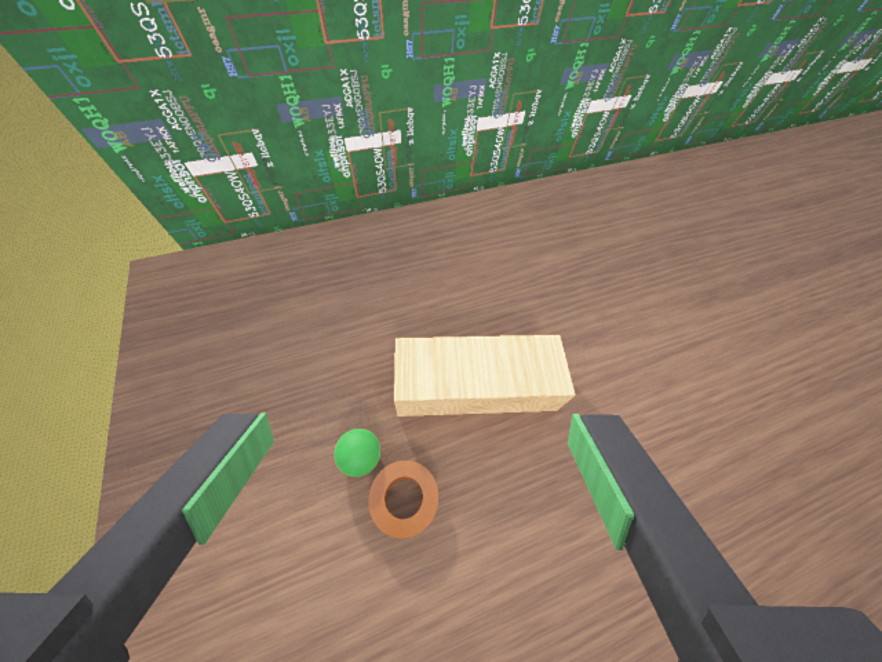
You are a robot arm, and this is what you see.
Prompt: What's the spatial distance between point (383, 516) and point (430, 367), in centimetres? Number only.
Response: 12.8

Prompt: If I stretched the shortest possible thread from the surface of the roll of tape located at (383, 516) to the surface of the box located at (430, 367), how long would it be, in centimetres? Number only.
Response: 4.4

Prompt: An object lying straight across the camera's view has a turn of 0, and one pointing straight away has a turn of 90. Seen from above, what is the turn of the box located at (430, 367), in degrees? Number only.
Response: 3

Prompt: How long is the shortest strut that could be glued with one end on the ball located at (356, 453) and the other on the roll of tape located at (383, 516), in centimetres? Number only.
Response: 0.6

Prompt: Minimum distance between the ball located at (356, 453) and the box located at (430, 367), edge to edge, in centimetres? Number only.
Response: 2.9

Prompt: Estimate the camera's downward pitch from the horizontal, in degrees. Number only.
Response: 60

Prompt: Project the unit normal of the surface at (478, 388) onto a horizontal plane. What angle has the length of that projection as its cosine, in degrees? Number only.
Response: 90

